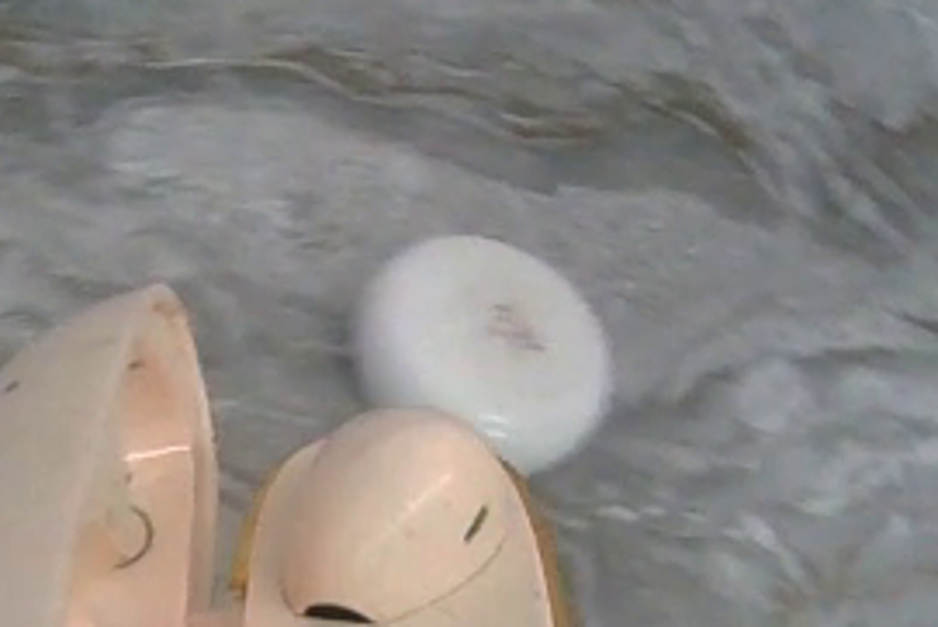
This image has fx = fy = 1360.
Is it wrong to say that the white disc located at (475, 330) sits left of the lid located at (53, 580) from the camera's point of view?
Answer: yes
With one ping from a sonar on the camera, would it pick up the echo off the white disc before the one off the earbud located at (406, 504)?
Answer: no
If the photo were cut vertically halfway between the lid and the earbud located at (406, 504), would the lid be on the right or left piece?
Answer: left
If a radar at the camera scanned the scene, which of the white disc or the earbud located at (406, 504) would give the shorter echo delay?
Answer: the earbud
